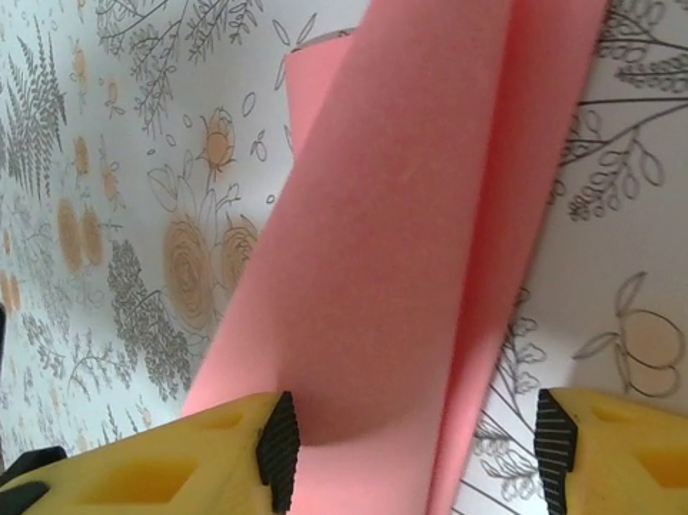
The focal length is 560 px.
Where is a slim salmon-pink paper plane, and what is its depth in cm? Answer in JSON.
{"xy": [369, 309], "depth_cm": 10.0}
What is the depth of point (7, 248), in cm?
42.5
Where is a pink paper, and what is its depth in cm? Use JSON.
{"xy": [559, 2], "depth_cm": 8.6}
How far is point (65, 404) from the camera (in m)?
0.351
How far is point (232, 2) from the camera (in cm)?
15.6
